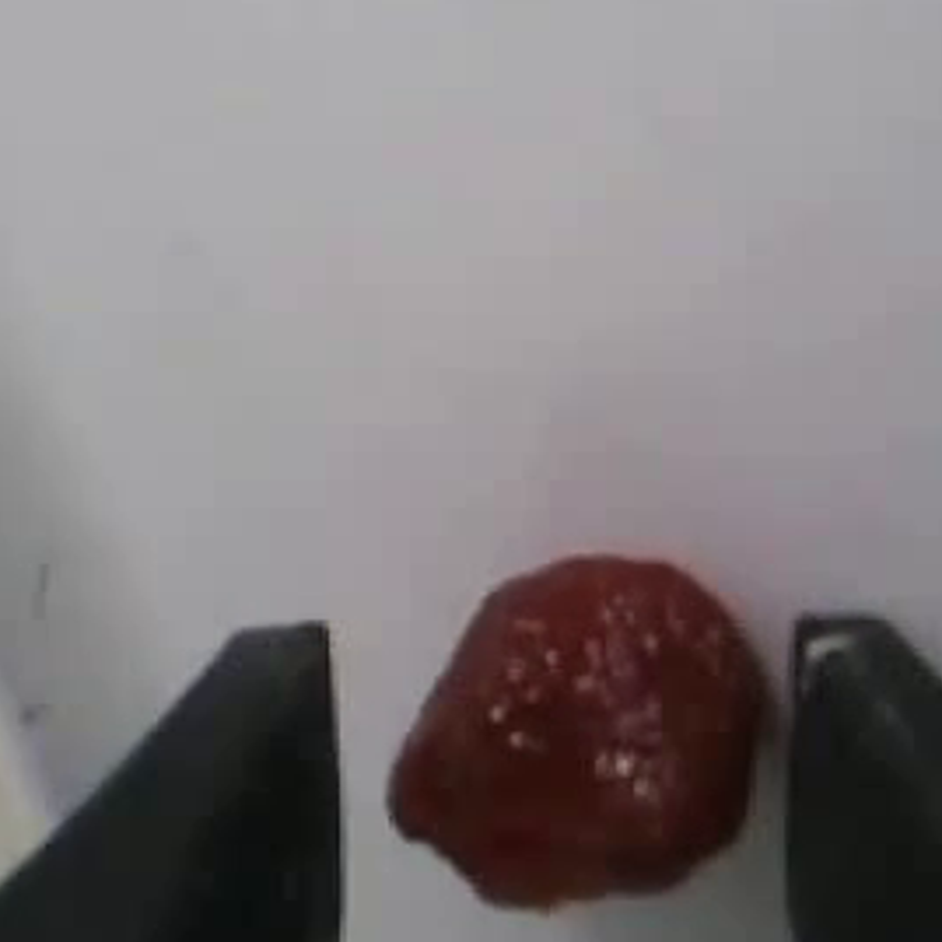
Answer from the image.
Depth estimate for the loose date, please. Close to 12.2 cm.
What's the actual width across the loose date? 2.5 cm
What distance is the flat white rectangular tray from the camera at? Close to 13.0 cm.
